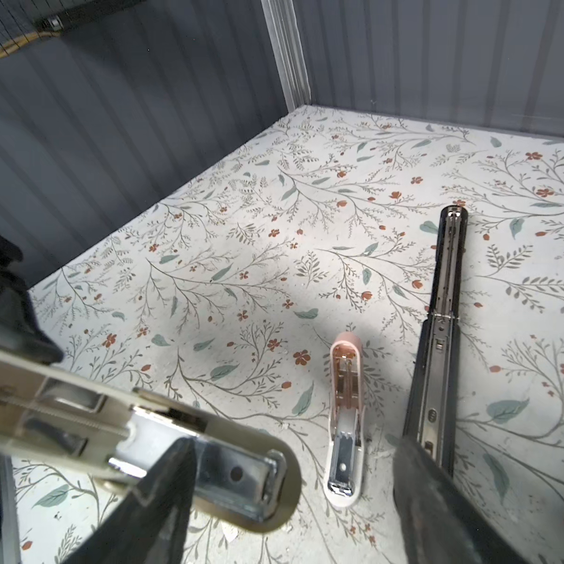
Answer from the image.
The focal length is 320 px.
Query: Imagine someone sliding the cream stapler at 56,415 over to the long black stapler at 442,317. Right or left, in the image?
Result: right
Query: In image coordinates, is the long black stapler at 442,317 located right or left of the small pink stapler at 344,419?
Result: right
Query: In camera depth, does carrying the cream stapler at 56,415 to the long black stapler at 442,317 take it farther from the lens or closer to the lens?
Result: farther
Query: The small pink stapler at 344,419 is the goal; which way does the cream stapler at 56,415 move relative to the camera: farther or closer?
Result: farther
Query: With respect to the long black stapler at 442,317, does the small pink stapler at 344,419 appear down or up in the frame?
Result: down
